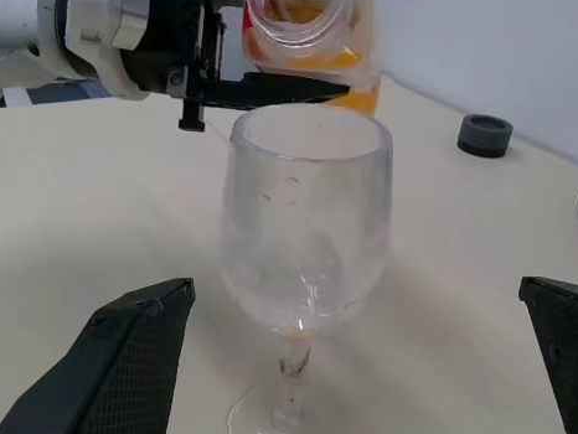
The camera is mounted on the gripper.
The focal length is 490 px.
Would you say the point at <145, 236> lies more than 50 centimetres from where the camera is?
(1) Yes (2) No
(2)
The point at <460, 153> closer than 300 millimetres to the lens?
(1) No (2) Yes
(1)
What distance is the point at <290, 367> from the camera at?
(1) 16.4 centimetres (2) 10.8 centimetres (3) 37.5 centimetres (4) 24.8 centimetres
(4)
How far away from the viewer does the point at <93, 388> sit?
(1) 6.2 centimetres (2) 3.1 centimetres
(1)
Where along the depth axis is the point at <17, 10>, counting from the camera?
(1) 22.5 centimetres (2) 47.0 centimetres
(1)
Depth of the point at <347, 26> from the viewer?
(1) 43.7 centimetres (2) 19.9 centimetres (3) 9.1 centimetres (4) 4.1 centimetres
(2)
